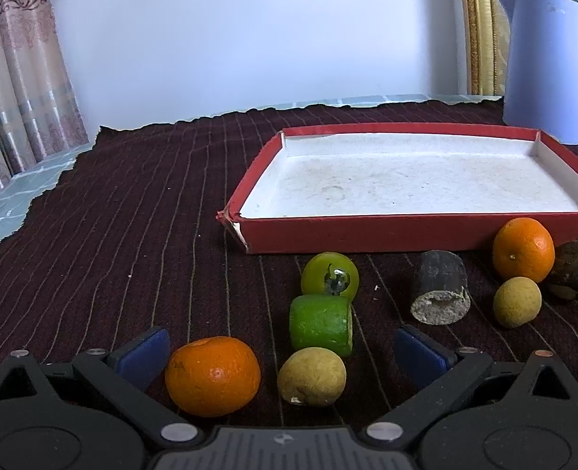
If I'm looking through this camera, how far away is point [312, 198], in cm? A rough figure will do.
roughly 31 cm

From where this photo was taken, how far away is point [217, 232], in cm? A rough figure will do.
roughly 29 cm

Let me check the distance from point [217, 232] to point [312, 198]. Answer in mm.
roughly 89 mm

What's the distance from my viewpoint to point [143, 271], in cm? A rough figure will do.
roughly 25 cm

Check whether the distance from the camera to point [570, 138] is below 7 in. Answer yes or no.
no

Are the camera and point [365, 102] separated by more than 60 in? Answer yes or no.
no

